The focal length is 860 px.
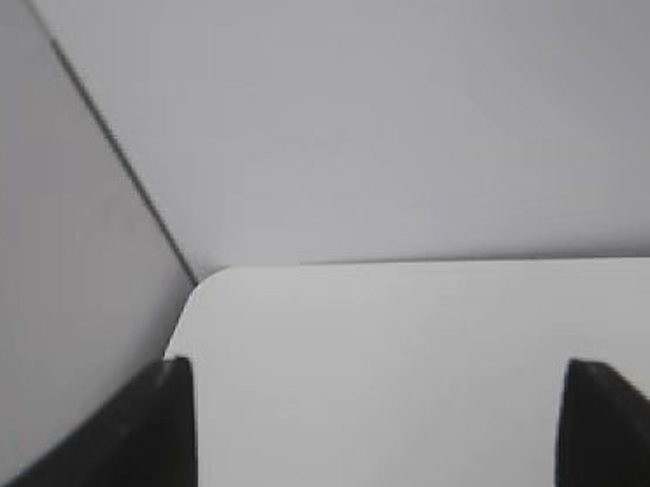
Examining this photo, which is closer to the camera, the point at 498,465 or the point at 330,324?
the point at 498,465

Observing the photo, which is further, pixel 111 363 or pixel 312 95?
pixel 111 363

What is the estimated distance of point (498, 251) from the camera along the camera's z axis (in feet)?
1.69

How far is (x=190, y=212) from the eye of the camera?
0.55m

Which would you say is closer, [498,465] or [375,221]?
[498,465]

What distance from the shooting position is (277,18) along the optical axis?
0.43 metres

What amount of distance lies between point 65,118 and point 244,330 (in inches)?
6.53

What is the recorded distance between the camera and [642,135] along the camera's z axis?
43.7 centimetres

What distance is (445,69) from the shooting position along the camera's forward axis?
1.408 feet

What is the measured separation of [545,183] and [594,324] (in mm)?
81

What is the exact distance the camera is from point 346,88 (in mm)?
450

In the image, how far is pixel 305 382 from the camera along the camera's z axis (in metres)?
0.48

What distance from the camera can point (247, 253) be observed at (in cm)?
56.3

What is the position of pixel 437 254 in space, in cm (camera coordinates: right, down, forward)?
(6.9, 0.7, 52.8)

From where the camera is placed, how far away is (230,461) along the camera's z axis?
0.46 metres

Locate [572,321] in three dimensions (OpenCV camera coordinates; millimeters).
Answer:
(131, 41, 457)

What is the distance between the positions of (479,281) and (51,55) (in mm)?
274

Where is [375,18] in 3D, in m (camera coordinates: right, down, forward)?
(0.025, -0.110, 0.415)

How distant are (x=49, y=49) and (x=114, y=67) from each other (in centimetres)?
4.2

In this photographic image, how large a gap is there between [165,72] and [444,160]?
0.16 m

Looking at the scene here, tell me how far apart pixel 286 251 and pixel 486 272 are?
13.2cm
